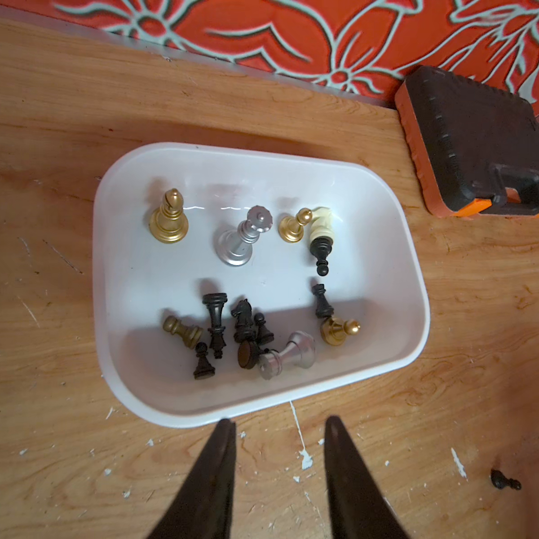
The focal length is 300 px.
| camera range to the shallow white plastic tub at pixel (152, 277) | 231 mm |
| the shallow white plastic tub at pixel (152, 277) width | 164 mm |
